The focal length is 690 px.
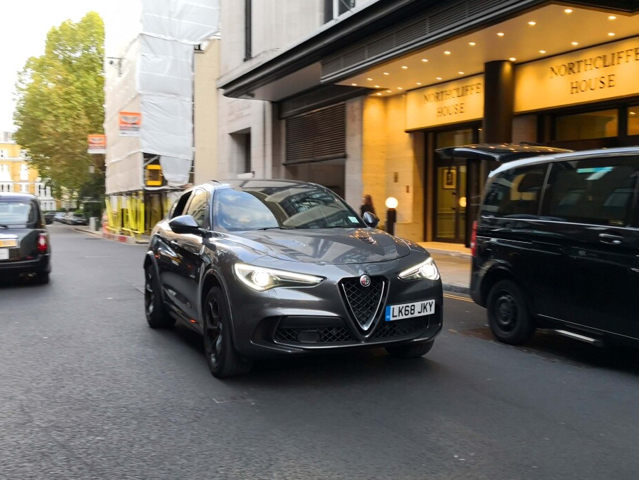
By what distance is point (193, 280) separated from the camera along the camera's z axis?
6.68 m

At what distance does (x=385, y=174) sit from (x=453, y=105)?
3.80 metres

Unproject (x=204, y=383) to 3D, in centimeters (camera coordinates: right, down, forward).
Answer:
(-97, 120, 586)

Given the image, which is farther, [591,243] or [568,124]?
[568,124]

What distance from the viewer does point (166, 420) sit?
4.91 metres

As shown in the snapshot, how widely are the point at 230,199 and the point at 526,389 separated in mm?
3347

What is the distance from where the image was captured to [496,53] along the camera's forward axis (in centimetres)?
1517

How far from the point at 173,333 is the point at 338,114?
15.5 metres

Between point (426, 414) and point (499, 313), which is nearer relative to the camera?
point (426, 414)

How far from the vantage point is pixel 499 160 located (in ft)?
28.7

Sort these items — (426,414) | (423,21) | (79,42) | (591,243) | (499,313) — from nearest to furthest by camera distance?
(426,414)
(591,243)
(499,313)
(423,21)
(79,42)

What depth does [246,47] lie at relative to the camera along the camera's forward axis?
29.3 meters

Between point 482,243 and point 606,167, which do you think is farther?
point 482,243

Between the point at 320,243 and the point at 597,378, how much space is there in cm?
267

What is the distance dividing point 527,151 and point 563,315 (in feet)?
9.83

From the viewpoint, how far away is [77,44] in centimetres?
5937

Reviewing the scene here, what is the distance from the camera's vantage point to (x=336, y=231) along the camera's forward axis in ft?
21.3

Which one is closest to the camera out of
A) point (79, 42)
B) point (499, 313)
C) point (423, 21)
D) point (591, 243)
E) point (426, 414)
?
point (426, 414)

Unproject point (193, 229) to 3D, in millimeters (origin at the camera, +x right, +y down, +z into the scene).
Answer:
(-1193, -103, 6563)

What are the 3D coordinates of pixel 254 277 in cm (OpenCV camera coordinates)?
(-51, 29, 546)

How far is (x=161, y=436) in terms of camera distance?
4575 mm

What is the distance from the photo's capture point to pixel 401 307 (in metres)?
5.63

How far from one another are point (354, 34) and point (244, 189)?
1063 cm
